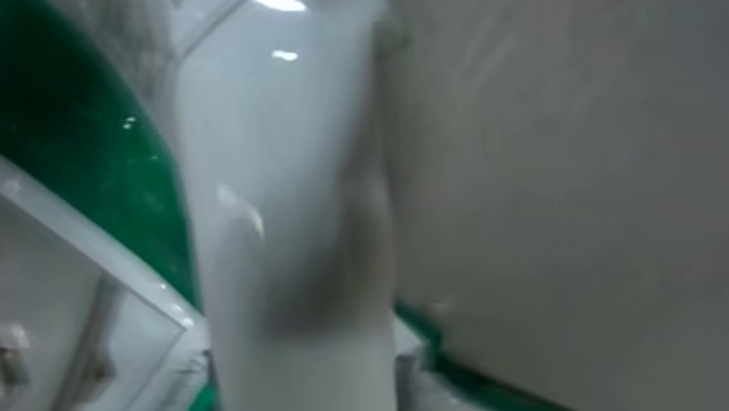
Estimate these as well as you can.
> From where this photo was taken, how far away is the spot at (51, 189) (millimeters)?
77 mm
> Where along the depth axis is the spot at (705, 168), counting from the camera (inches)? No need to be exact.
3 in
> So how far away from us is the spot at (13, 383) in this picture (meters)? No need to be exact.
0.08 m
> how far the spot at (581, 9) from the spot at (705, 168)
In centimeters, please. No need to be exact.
3 cm
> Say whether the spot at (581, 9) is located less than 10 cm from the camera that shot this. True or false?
true
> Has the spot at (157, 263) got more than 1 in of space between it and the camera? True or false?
true
